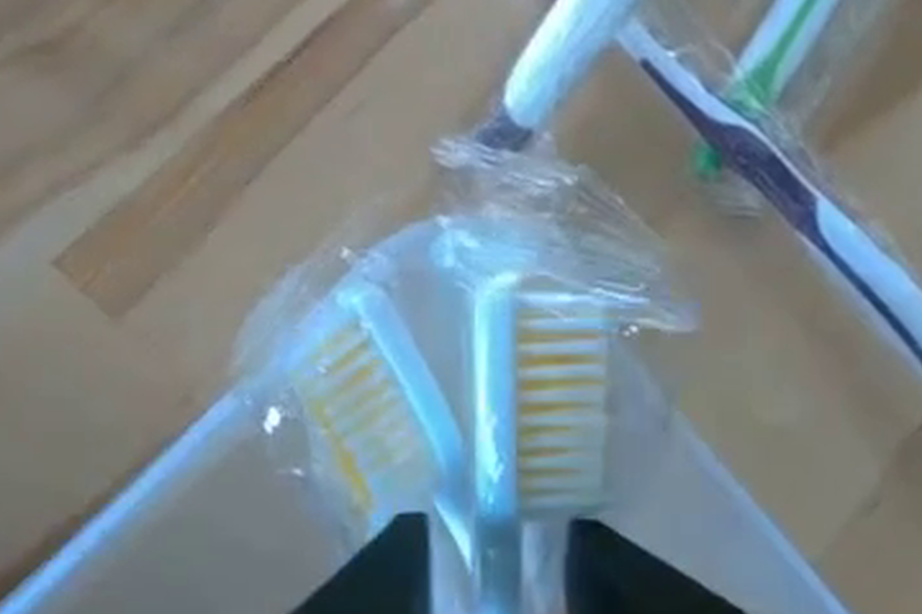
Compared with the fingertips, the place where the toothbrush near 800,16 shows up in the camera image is higher.
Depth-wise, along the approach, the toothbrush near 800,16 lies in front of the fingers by 138 mm.
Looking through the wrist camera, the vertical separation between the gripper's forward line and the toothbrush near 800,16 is 77 mm up.
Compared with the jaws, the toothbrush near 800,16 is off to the right.
